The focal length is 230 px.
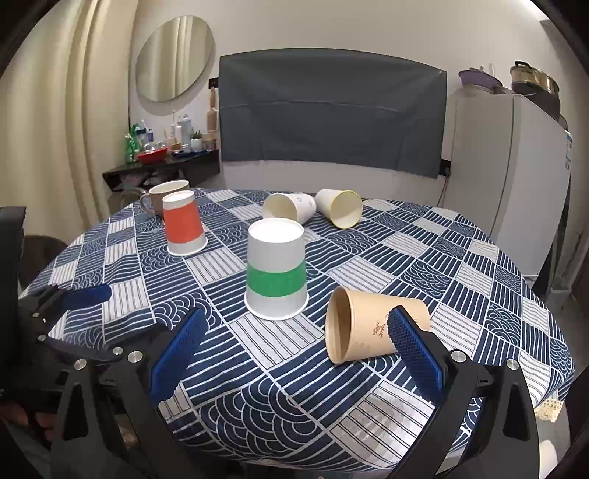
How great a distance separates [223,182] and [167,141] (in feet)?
1.42

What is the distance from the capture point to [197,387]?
15.6 cm

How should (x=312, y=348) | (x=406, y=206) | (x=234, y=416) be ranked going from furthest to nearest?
(x=406, y=206) > (x=312, y=348) > (x=234, y=416)

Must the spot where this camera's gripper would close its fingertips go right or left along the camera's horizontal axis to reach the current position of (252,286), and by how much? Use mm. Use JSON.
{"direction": "left", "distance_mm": 43}

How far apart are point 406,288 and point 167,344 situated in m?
0.29

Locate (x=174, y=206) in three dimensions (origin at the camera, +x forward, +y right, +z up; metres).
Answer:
(0.303, -0.178, 0.059)

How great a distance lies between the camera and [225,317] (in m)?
0.23

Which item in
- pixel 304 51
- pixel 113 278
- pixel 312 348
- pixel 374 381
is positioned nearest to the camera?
pixel 374 381

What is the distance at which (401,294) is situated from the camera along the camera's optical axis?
0.889ft

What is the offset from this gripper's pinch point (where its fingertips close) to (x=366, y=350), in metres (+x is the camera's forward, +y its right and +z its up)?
(0.033, 0.058, -0.048)

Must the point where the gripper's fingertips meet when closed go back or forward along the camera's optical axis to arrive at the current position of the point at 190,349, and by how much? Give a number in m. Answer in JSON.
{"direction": "back", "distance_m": 0.041}

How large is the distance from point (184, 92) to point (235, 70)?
0.32 metres

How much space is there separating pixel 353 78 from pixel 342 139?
327 mm

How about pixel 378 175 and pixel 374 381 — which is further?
pixel 378 175

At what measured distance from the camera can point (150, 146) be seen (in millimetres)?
1017

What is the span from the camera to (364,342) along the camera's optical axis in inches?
6.26

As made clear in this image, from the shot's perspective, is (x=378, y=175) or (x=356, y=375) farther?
(x=378, y=175)

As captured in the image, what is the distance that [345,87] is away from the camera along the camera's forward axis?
2.811 feet

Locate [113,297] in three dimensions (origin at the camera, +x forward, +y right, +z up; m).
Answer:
(0.235, -0.250, -0.072)

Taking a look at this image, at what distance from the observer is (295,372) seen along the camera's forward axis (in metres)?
0.18

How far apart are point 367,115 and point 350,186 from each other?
1.228ft

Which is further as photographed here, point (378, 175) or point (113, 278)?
point (378, 175)

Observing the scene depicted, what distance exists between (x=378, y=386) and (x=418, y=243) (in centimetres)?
31.5

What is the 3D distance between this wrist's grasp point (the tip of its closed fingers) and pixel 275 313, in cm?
11.0

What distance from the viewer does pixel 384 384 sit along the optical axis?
163 millimetres

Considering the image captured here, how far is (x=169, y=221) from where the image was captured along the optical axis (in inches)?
12.31

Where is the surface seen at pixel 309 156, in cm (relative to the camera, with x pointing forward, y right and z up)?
(105.1, 7.8, 43.5)
